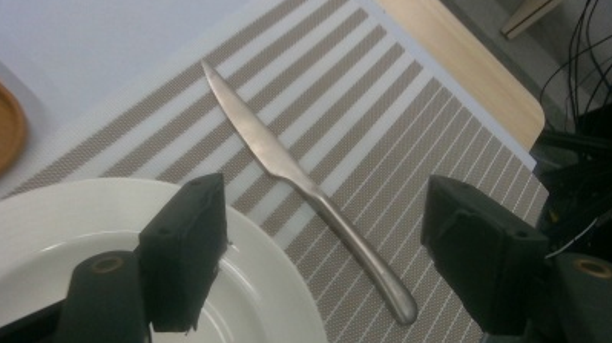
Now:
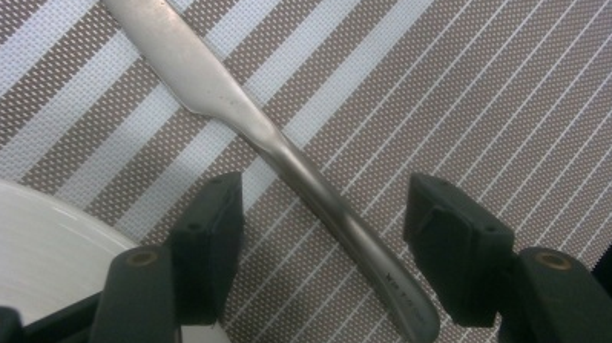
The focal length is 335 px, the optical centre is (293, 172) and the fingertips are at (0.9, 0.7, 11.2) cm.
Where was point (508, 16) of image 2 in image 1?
[448, 110]
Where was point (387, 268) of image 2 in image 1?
[382, 271]
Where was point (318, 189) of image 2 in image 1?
[339, 219]
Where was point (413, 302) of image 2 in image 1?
[399, 293]
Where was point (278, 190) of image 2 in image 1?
[316, 221]
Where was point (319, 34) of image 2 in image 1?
[338, 136]
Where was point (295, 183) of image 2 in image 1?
[326, 217]
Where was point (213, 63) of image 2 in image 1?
[283, 151]
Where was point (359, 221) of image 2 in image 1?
[364, 240]
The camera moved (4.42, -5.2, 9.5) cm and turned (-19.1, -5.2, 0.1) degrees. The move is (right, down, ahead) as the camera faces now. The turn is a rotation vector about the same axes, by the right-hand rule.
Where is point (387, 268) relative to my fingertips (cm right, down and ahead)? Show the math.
Match in image 1: (382, 271)
Lens distortion: small
Without the rotation = (382, 271) rotated by (19.1, 5.2, -0.1) degrees = (411, 157)
Disparity in y = 157 - 268 = -111 px
Pixels from centre = 157 - 172 = -15 px
Depth = (focal length * move down - pixels from centre * move ahead) / disparity = (335 * (-5.2) - (-15) * 9.5) / (-111) = (-1742 - (-142.5)) / (-111) = -1599.5 / (-111) = 14.4 cm
Right of the camera = (x - centre x) * depth / focal length = (387 - 293) * 14.4 / 335 = 4.0 cm
Down from the camera = (y - centre y) * depth / focal length = (268 - 172) * 14.4 / 335 = 4.1 cm
From the fingertips = (right, down, depth) - fingertips = (4.0, 4.1, 14.4) - (0.9, 0.7, 11.2) = (3.1, 3.4, 3.2) cm
Between the fingers? no
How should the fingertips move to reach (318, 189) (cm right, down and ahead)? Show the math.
Match in image 1: (339, 219)
Lens distortion: small
Without the rotation = (339, 219) rotated by (19.1, 5.2, -0.1) degrees = (371, 106)
Disparity in y = 106 - 189 = -83 px
Pixels from centre = 106 - 172 = -66 px
Depth = (focal length * move down - pixels from centre * move ahead) / disparity = (335 * (-5.2) - (-66) * 9.5) / (-83) = (-1742 - (-627)) / (-83) = -1115 / (-83) = 13.4 cm
Right of the camera = (x - centre x) * depth / focal length = (318 - 293) * 13.4 / 335 = 1.0 cm
Down from the camera = (y - centre y) * depth / focal length = (189 - 172) * 13.4 / 335 = 0.7 cm
From the fingertips = (right, down, depth) - fingertips = (1.0, 0.7, 13.4) - (0.9, 0.7, 11.2) = (0.1, 0.0, 2.2) cm
Between the fingers? no
